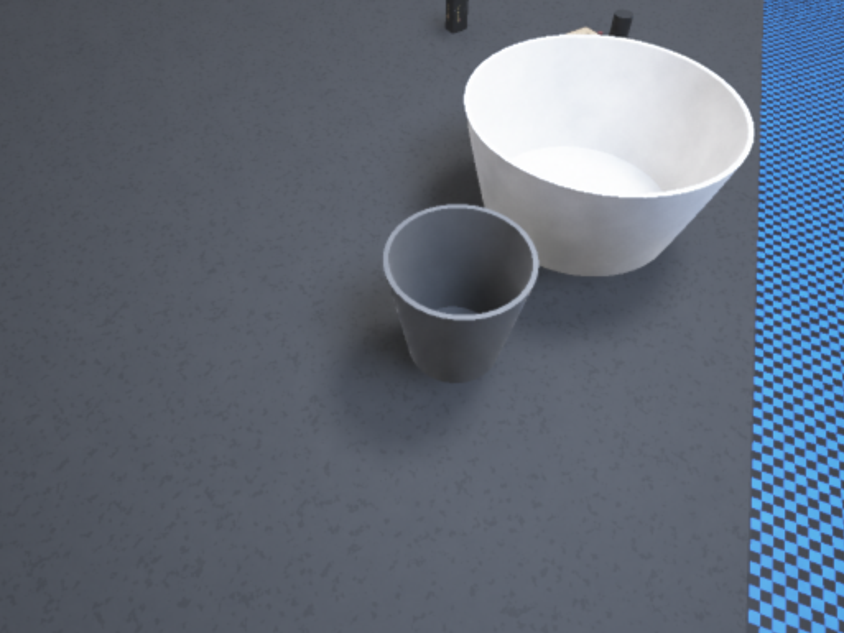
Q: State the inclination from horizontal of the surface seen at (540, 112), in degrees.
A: 77°.
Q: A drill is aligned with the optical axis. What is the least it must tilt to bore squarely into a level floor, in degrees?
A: 36°.
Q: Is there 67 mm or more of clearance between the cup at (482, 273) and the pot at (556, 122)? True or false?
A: False.
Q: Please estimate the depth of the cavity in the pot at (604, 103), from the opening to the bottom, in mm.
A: 93 mm.
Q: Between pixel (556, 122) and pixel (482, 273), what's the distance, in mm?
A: 200 mm.
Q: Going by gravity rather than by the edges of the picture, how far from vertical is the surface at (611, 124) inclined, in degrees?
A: 13°.
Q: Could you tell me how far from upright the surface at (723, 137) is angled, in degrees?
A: 12°.
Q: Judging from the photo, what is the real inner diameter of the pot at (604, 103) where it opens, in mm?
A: 188 mm.
